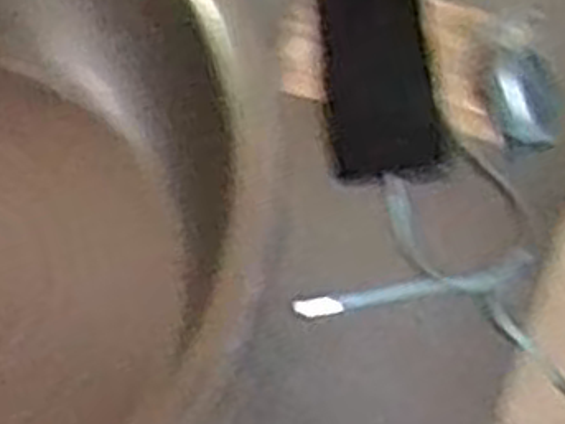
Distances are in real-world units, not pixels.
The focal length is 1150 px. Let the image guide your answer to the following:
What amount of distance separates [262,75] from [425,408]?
241 millimetres

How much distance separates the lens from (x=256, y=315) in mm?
726

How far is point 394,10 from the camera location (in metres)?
0.76

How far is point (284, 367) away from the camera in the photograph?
72.6 cm

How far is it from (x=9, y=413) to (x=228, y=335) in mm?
147

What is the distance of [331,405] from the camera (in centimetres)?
71.9

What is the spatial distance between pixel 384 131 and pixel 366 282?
10.4 cm

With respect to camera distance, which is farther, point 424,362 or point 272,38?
point 272,38

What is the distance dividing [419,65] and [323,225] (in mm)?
126

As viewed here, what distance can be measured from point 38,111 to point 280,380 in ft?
0.75

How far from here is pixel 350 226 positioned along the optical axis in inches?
28.58

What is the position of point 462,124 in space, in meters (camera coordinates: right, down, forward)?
(0.118, -0.057, 0.754)

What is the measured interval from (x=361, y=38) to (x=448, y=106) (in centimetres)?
7.3

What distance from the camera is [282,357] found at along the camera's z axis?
2.378ft

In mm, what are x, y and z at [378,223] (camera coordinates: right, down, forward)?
(60, 7, 726)

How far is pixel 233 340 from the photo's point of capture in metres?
0.73

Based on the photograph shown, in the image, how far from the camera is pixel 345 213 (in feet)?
2.39

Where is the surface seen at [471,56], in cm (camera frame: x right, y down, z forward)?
(12.3, -10.1, 74.5)

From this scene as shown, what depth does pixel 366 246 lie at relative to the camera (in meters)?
0.72
